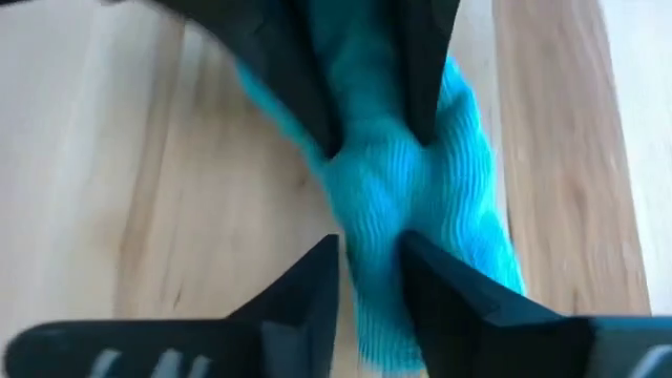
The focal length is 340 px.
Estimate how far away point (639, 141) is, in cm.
11.7
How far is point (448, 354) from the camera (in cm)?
7.0
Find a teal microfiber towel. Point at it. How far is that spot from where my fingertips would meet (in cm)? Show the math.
Where the fingertips would meet: at (372, 248), depth ≈ 10.9 cm
Teal microfiber towel: at (402, 185), depth ≈ 10.0 cm
Ahead = object depth - fingertip depth = 10.0 - 10.9 = -0.9 cm
Right of the fingertips ≈ 0.8 cm
Down from the fingertips ≈ -2.0 cm
Straight-line distance = sqrt(ahead^2 + right^2 + down^2) = sqrt((-0.9)^2 + 0.8^2 + (-2.0)^2) = 2.3 cm
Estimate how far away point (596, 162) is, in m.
0.113
